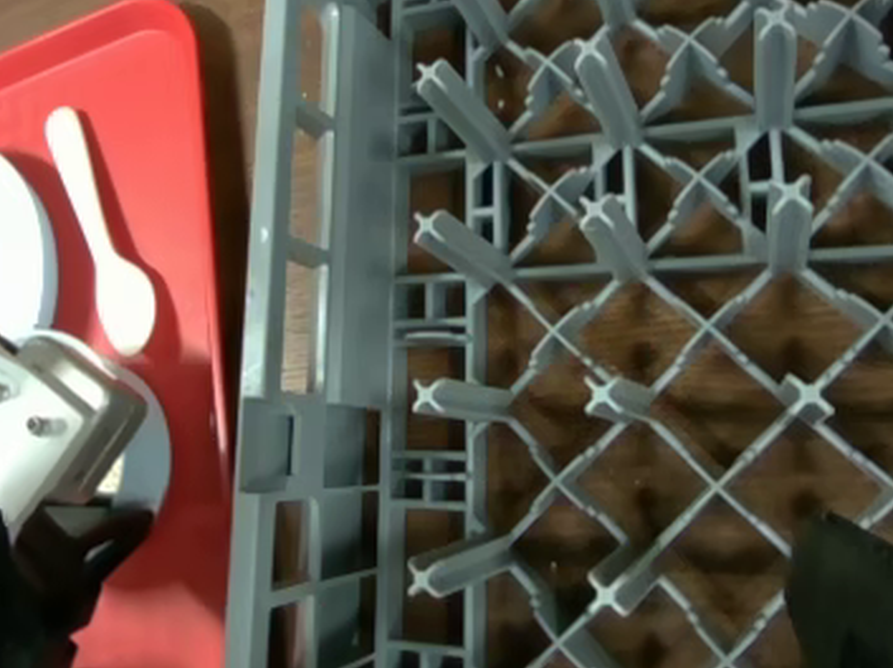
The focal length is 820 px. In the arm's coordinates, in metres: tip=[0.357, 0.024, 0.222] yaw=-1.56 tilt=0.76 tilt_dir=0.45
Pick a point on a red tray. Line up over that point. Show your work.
Red tray: at (112, 67)
Going straight down, the gripper lands at: (633, 490)
Offset right in the image ≈ -0.268 m
Offset up in the image ≈ 0.219 m
Image right, in the arm's axes = (cos(yaw), sin(yaw)) = (cos(-1.56), sin(-1.56)) = (0.011, -1.000)
Image up, in the arm's axes = (-sin(yaw), cos(yaw)) = (1.000, 0.011)
Move = offset right × image right + offset up × image up = -0.268 × (0.011, -1.000) + 0.219 × (1.000, 0.011) = (0.216, 0.270) m
Goal = tip + move = (0.357, 0.024) + (0.216, 0.270) = (0.573, 0.294) m
Distance to move = √(0.216² + 0.270²) = 0.346 m
Lined up before moving (within 0.02 m)? 0.346 ≥ 0.02, so no
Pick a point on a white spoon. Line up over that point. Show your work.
White spoon: at (122, 289)
Going straight down, the gripper lands at: (633, 490)
Offset right in the image ≈ -0.241 m
Offset up in the image ≈ 0.091 m
Image right, in the arm's axes = (cos(yaw), sin(yaw)) = (cos(-1.56), sin(-1.56)) = (0.011, -1.000)
Image up, in the arm's axes = (-sin(yaw), cos(yaw)) = (1.000, 0.011)
Move = offset right × image right + offset up × image up = -0.241 × (0.011, -1.000) + 0.091 × (1.000, 0.011) = (0.088, 0.242) m
Goal = tip + move = (0.357, 0.024) + (0.088, 0.242) = (0.445, 0.266) m
Distance to move = √(0.088² + 0.242²) = 0.258 m
Lined up before moving (within 0.02 m)? 0.258 ≥ 0.02, so no
